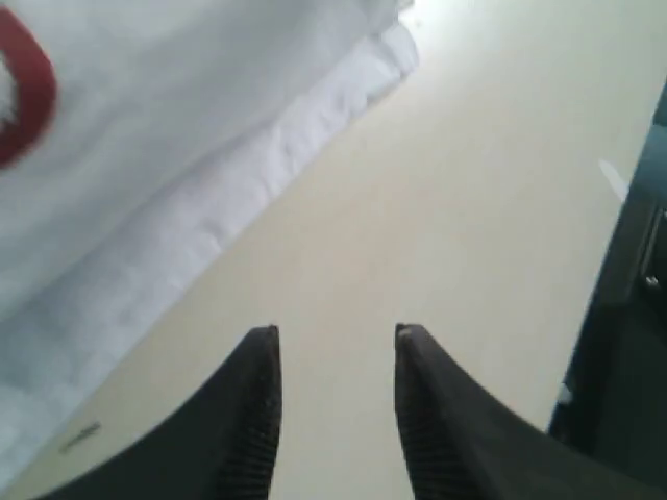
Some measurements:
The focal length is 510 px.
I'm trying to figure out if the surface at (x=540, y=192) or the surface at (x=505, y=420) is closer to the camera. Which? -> The surface at (x=505, y=420)
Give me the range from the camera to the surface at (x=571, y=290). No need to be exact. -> About 35 centimeters
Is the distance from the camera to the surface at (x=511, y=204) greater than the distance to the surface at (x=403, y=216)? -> Yes
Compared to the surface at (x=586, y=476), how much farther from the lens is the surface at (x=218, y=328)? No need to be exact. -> About 14 centimeters
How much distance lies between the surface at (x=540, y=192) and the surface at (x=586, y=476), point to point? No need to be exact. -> About 31 centimeters
